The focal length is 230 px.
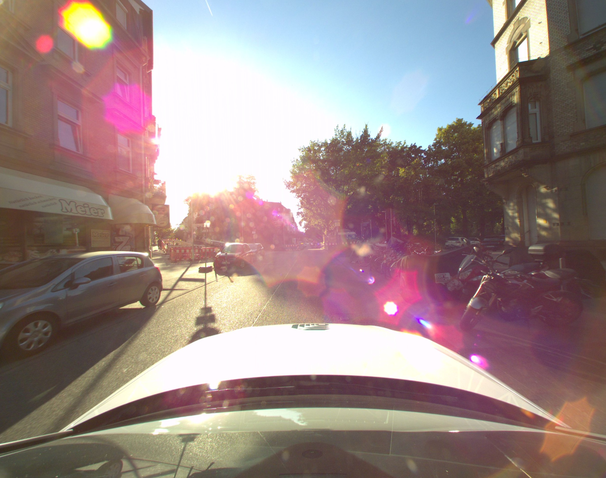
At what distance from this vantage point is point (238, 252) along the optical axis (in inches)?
546

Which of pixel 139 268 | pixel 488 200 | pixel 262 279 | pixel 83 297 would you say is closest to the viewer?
pixel 83 297

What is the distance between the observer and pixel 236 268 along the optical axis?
13843mm

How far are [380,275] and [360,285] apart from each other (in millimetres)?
2221

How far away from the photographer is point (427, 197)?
29.1 metres

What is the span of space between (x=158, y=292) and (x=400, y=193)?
2805 cm

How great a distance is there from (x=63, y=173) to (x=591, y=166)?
20641 millimetres

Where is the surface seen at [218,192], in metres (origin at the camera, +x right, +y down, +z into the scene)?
(-26.63, -13.38, 67.58)

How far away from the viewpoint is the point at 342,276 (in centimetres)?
911

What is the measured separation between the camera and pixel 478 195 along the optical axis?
33.7m

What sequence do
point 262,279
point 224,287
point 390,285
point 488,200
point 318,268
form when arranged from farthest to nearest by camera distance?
point 488,200, point 318,268, point 262,279, point 224,287, point 390,285

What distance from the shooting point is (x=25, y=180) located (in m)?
6.72

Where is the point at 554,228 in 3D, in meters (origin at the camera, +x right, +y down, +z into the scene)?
(10.97, -0.41, 10.06)

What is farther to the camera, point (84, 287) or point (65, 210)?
point (65, 210)

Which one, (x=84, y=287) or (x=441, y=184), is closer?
(x=84, y=287)

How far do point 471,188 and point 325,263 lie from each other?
101 feet

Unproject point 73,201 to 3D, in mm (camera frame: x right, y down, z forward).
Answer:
(-8034, -1236, 7778)

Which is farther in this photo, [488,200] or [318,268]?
[488,200]

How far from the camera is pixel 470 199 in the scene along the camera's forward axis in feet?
107

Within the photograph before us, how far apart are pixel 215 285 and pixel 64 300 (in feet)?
16.0

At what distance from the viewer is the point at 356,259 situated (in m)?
14.1

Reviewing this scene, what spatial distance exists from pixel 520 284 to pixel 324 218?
41043 mm

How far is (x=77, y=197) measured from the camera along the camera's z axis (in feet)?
26.3
